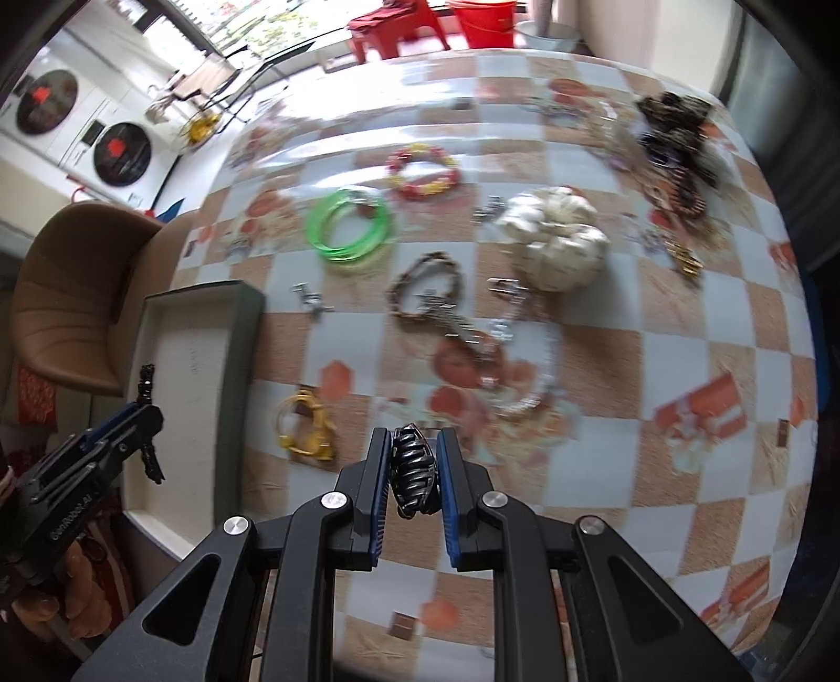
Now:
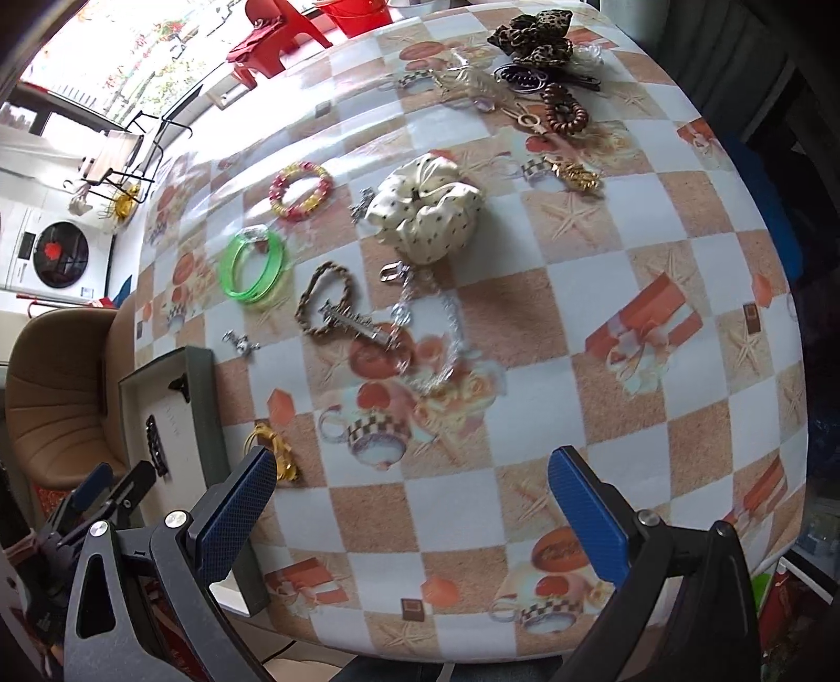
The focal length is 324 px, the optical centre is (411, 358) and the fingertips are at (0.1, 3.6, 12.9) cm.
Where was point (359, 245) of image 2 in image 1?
[475, 247]
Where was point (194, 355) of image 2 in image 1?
[247, 295]
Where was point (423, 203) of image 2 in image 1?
[555, 232]
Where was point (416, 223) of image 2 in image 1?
[554, 249]
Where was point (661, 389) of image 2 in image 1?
[700, 473]
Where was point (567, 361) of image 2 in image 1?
[636, 424]
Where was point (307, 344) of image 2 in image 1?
[390, 326]
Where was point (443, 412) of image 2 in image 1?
[514, 439]
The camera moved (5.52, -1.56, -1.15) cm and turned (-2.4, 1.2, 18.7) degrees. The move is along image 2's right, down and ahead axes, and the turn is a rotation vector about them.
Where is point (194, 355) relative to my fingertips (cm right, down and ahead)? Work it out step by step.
Match in image 1: (247, 295)
Lens distortion: too large to triangulate
Depth by eye ≈ 26.8 cm
Right of the camera ≈ -21.5 cm
Down from the camera ≈ -0.2 cm
From the fingertips = (right, down, depth) - fingertips = (-21.5, -0.2, 26.8) - (0.1, 3.6, 12.9) = (-21.6, -3.8, 13.9) cm
Between the fingers? no
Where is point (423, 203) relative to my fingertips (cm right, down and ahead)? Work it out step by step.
Match in image 1: (555, 232)
Lens distortion: too large to triangulate
Depth by eye ≈ 20.5 cm
Right of the camera ≈ 0.8 cm
Down from the camera ≈ -10.7 cm
From the fingertips = (right, down, depth) - fingertips = (0.8, -10.7, 20.5) - (0.1, 3.6, 12.9) = (0.7, -14.3, 7.6) cm
Between the fingers? no
